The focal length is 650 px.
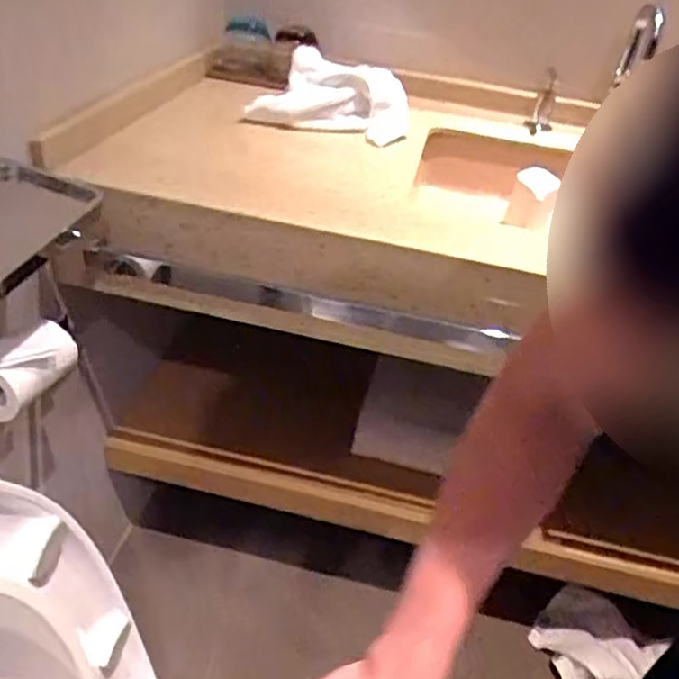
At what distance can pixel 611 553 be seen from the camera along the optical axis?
101.3cm

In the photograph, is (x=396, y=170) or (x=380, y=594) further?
(x=380, y=594)

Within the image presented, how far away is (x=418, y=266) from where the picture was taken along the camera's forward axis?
2.451 feet

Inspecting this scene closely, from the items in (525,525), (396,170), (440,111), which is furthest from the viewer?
(440,111)

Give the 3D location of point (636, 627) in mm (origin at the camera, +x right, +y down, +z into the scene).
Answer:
(554, 537, 1214)

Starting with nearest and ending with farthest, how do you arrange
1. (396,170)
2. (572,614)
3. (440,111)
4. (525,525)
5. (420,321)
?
1. (525,525)
2. (420,321)
3. (396,170)
4. (440,111)
5. (572,614)

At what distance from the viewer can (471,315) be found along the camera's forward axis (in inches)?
30.33

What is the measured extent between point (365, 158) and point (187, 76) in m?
0.379

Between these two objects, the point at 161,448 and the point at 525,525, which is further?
the point at 161,448

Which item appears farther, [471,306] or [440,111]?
[440,111]

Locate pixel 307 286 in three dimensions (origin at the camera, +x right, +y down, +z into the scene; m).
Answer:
(-0.038, -0.062, 0.763)

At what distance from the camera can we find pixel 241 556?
51.51 inches

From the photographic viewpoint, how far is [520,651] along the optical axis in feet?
4.141

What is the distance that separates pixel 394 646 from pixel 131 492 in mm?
952

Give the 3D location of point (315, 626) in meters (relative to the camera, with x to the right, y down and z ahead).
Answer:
(-0.045, 0.535, 1.213)

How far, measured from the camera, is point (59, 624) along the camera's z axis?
47.2 cm

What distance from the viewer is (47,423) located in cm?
96.7

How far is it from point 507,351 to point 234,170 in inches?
16.96

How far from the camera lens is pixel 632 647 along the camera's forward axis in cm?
118.4

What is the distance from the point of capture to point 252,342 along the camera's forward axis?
1123 millimetres

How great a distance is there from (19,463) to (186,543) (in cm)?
48.6

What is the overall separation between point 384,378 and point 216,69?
0.624 metres

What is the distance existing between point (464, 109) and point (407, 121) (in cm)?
14.2
